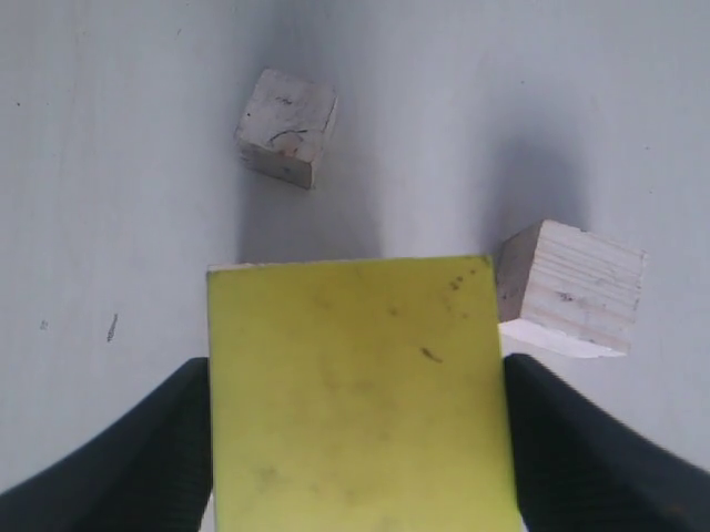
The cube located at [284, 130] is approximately 0.04 m in width.
